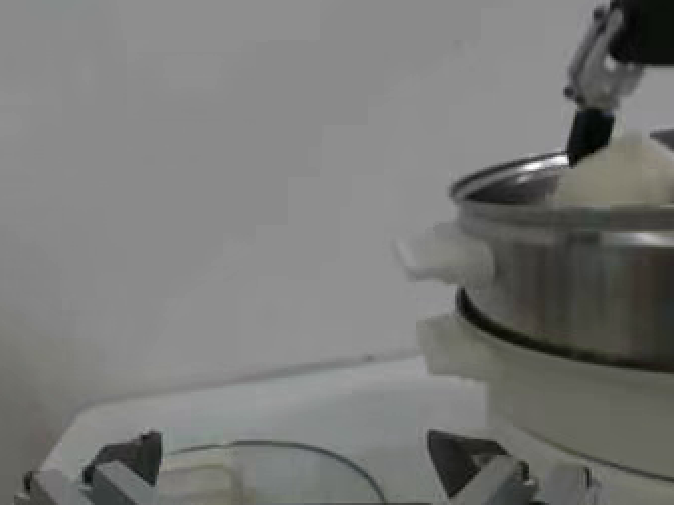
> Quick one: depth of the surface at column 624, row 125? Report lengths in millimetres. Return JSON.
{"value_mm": 718}
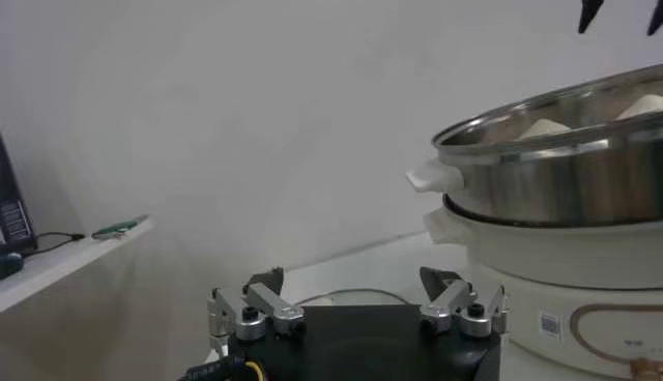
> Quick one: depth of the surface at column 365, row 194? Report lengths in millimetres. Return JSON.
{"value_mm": 704}
